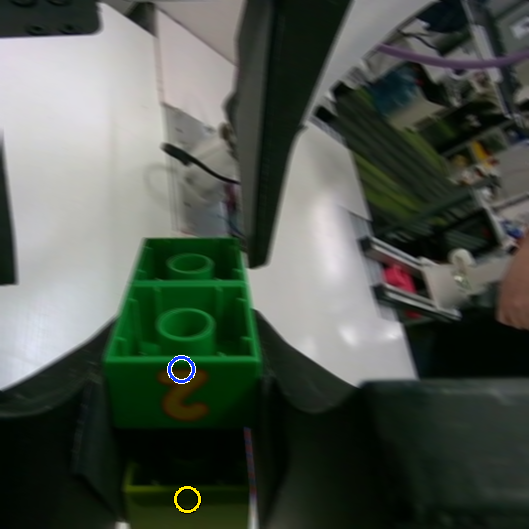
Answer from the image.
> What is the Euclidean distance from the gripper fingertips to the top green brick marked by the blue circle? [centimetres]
5.9
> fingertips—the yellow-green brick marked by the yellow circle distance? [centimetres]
5.9
